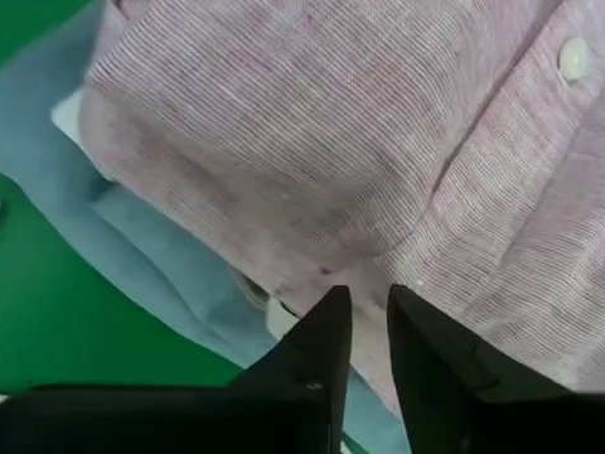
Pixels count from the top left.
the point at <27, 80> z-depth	16 cm.
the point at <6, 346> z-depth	17 cm.
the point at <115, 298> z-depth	19 cm.
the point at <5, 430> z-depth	4 cm.
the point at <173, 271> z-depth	17 cm.
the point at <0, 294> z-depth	17 cm.
